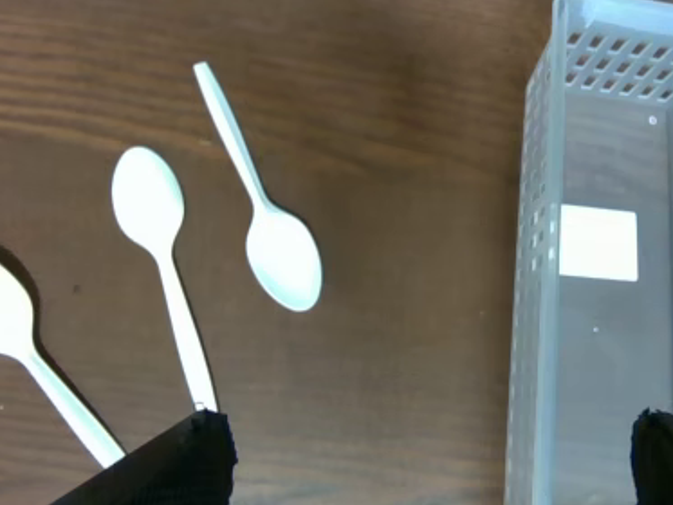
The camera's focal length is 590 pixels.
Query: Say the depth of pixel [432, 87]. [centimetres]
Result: 37.4
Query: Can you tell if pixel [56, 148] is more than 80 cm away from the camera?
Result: no
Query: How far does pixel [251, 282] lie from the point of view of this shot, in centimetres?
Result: 34.9
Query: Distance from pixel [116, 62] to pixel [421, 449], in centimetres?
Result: 29.3
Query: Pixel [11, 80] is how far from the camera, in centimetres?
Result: 37.2
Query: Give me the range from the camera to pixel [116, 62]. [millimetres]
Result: 375
